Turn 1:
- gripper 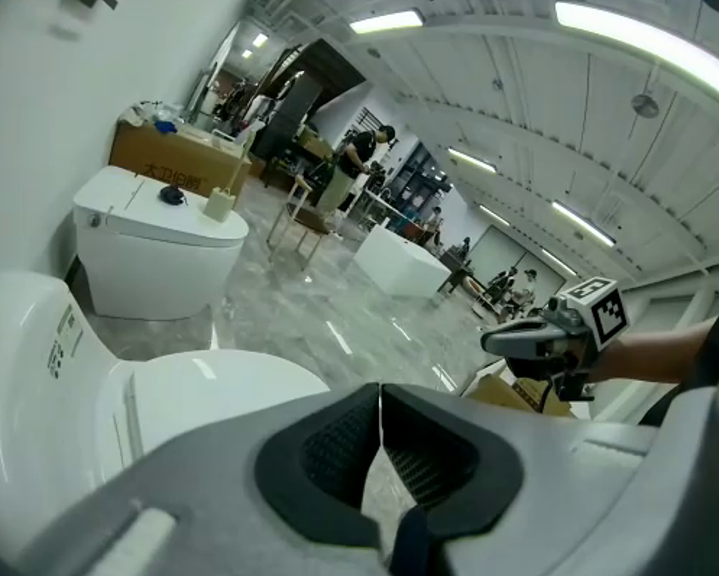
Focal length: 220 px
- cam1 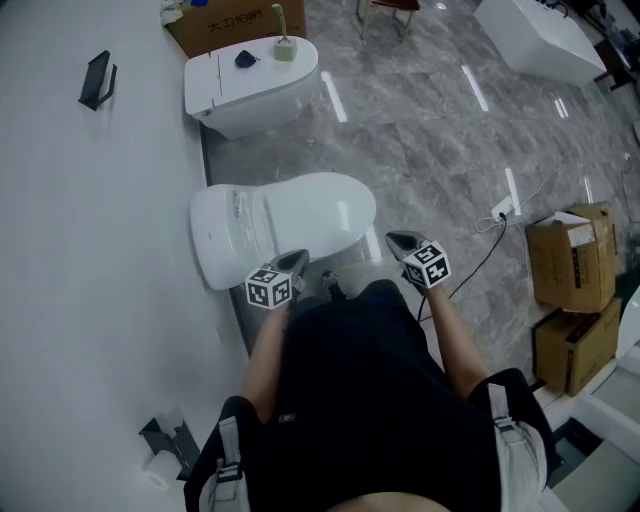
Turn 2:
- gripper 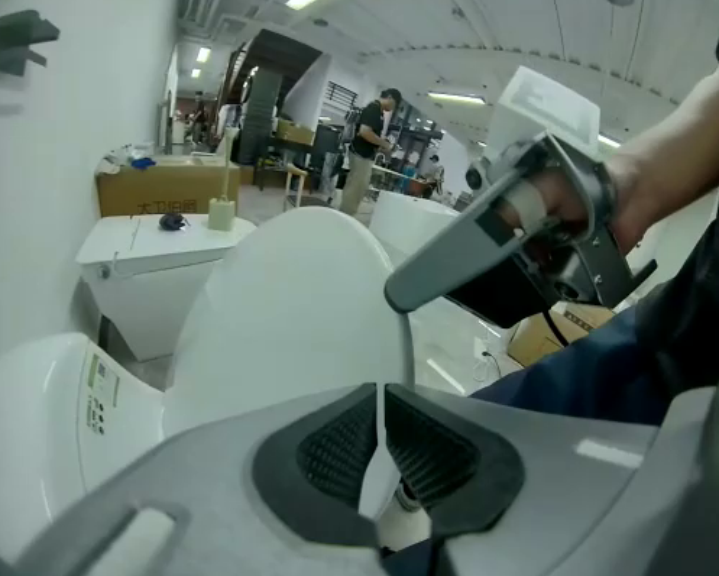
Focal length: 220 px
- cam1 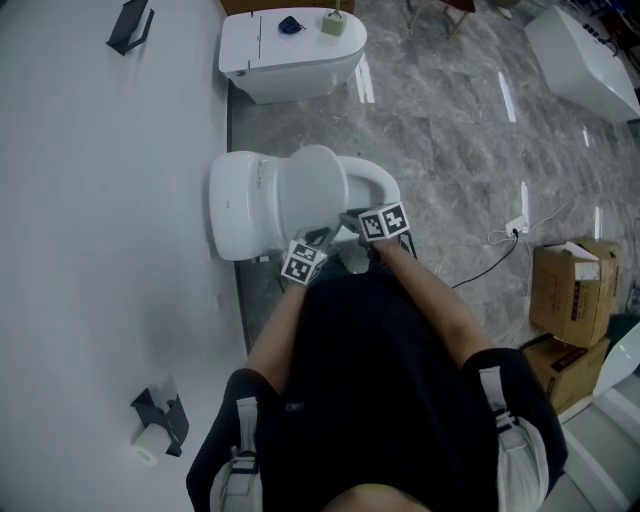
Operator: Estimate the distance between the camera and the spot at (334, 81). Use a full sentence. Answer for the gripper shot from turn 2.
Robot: By my estimate, the spot at (334, 81) is 3.44 m from the camera.
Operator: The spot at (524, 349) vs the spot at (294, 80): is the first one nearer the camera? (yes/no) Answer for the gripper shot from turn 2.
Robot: yes
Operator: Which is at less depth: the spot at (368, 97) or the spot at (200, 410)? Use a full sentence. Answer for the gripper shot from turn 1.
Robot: Out of the spot at (368, 97) and the spot at (200, 410), closest to the camera is the spot at (200, 410).
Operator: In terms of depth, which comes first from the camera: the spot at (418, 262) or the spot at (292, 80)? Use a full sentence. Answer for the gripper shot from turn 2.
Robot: Of the spot at (418, 262) and the spot at (292, 80), nearest the camera position is the spot at (418, 262).
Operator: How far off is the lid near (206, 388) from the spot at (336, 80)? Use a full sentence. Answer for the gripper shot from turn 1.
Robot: The spot at (336, 80) and the lid near (206, 388) are 5.44 m apart.
